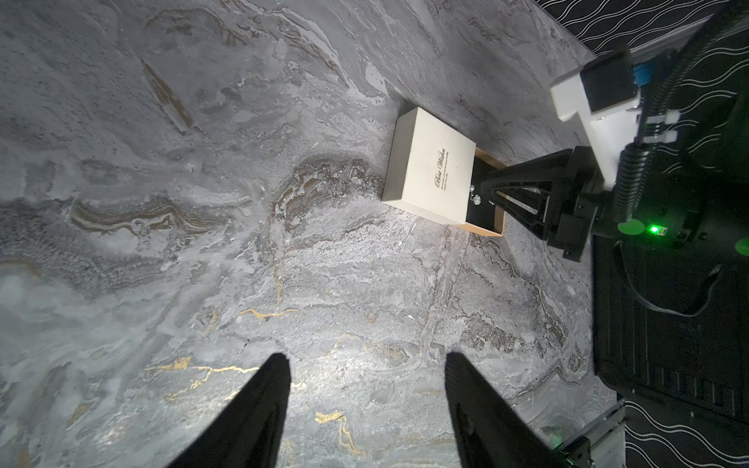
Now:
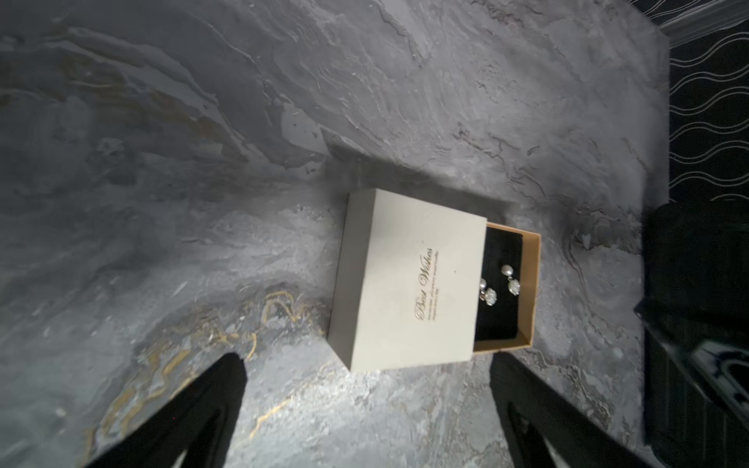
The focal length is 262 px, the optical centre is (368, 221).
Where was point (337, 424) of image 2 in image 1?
[383, 254]
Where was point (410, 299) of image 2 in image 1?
[433, 173]
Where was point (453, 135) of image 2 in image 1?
[456, 101]
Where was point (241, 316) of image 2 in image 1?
[340, 170]
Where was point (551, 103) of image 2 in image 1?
[520, 96]
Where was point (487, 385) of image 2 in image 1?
[473, 271]
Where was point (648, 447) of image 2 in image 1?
[597, 376]
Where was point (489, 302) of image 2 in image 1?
[476, 202]
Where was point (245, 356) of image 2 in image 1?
[340, 193]
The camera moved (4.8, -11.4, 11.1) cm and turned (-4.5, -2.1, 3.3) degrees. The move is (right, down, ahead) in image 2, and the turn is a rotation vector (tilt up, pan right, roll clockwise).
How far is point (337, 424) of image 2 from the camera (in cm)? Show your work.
Match in image 1: (383, 254)
Lens distortion: small, but non-square pixels can throw off triangulation
Depth ≈ 17.1 cm
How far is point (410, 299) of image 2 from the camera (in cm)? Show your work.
Match in image 1: (433, 173)
Lens distortion: small
With the camera's turn undone = (433, 173) rotated by (4.5, 2.1, -3.3) degrees = (441, 147)
Parallax in y = 147 - 299 = -152 px
Pixels from centre = 147 - 221 = -74 px
Depth = (focal length * move down - pixels from centre * move ahead) / parallax = (262 * (-11.4) - (-74) * 11.1) / (-152) = (-2986.8 - (-821.4)) / (-152) = -2165.4 / (-152) = 14.2 cm
